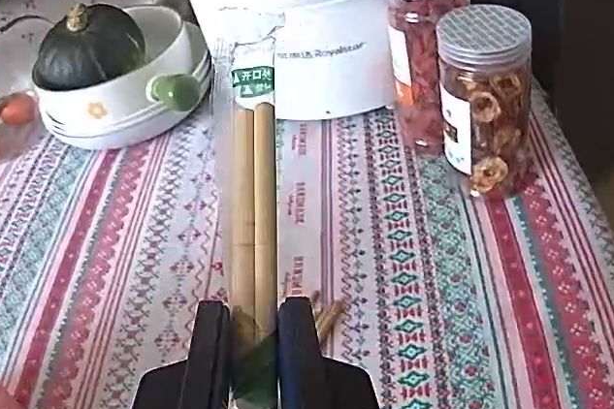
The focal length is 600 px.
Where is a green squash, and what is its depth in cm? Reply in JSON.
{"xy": [99, 41], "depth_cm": 49.9}
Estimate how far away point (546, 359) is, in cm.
28.0
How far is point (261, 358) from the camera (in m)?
0.113
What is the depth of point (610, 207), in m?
0.697
